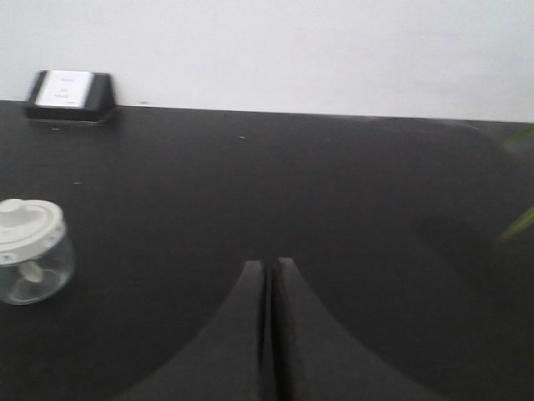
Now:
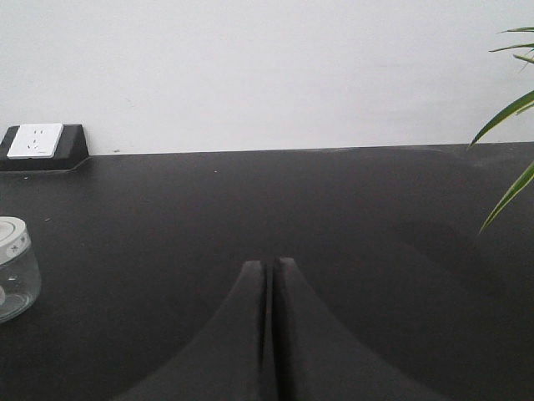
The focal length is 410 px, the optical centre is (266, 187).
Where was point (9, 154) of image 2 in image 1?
[39, 103]
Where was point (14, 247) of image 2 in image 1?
[51, 238]
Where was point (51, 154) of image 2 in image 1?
[80, 106]
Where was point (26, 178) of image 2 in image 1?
[55, 129]
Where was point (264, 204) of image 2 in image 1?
[289, 183]
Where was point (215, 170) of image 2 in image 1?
[241, 136]
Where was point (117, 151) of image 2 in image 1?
[144, 103]
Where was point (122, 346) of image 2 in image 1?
[148, 335]
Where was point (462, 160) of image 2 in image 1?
[498, 144]
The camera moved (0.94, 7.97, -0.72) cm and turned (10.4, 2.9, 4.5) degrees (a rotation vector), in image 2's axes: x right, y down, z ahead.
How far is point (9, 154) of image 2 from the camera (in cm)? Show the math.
Match in image 1: (39, 103)
Lens distortion: small
Corrected for the turn = (39, 103) rotated by (-10.4, -2.9, -4.5) degrees = (12, 196)
Disparity in y = 196 - 154 = 42 px
Pixels from centre = 196 - 187 = 9 px
Depth = (focal length * move down - pixels from centre * move ahead) / disparity = (410 * 7.97 - 9 * (-0.72)) / 42 = (3267.7 - (-6.48)) / 42 = 3274.18 / 42 = 78.0 cm
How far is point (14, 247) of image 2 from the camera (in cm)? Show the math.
Match in image 1: (51, 238)
Lens distortion: small
Corrected for the turn = (51, 238) rotated by (-10.4, -2.9, -4.5) degrees = (21, 338)
Disparity in y = 338 - 247 = 91 px
Pixels from centre = 338 - 187 = 151 px
Depth = (focal length * move down - pixels from centre * move ahead) / disparity = (410 * 7.97 - 151 * (-0.72)) / 91 = (3267.7 - (-108.72)) / 91 = 3376.42 / 91 = 37.1 cm
